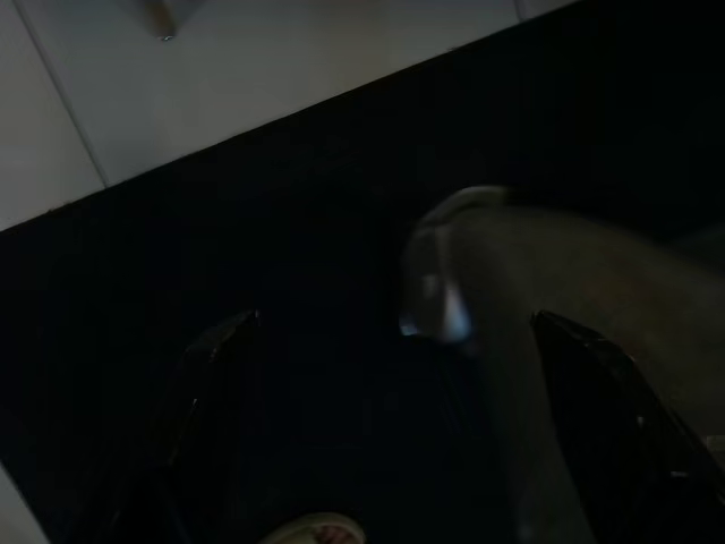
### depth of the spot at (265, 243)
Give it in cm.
~55.9 centimeters

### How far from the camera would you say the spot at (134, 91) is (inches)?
~19.9 inches

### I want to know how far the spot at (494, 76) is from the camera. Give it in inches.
~21.4 inches

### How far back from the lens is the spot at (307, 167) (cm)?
~54.6 centimeters

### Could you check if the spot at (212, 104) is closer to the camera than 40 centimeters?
No

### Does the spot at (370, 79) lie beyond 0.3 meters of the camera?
Yes

